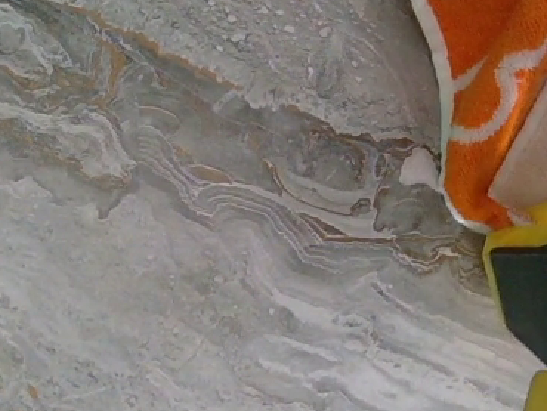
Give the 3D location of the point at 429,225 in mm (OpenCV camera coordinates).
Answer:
(67, 8, 253)

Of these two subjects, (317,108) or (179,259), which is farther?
(317,108)

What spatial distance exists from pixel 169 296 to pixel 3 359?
5.8 cm

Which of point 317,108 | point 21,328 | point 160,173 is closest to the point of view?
point 21,328

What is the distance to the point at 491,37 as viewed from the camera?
0.236 metres

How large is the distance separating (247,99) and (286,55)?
25 mm

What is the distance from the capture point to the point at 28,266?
193 mm

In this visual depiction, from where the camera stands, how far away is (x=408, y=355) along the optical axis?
245mm

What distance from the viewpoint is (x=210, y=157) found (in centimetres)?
21.9

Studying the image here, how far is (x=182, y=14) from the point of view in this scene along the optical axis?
217mm

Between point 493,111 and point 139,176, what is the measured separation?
13.9cm

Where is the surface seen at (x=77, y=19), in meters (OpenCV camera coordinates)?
(-0.070, -0.067, 0.203)

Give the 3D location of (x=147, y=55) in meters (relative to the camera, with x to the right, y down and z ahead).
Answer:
(-0.047, -0.056, 0.212)

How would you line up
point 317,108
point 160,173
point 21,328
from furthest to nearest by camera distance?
point 317,108
point 160,173
point 21,328

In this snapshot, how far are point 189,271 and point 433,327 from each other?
0.109 metres

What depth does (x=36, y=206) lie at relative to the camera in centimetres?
19.5

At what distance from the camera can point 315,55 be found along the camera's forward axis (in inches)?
9.34

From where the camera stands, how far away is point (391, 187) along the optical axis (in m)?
0.247

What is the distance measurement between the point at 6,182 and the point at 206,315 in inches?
3.32

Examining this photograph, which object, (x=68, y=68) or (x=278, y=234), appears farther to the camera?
(x=278, y=234)

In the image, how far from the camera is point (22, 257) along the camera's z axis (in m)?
0.192

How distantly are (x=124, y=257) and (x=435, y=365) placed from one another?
0.138 m
